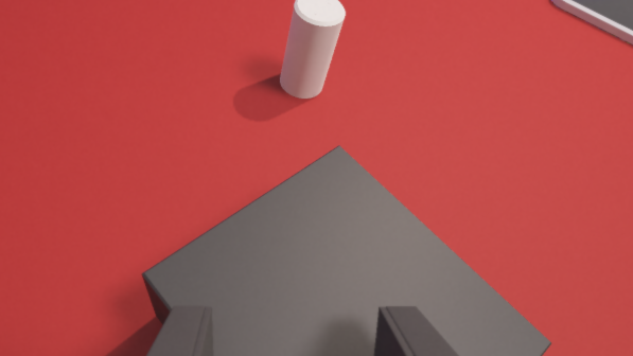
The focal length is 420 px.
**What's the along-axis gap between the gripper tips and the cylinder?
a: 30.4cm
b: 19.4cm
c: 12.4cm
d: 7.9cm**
c

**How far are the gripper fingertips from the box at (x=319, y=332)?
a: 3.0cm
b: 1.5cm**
b

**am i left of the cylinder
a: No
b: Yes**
b

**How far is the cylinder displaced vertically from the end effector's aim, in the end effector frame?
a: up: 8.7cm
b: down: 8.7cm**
a

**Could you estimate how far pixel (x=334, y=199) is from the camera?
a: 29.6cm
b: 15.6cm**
b

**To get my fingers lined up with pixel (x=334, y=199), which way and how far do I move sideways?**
right: 1.8cm

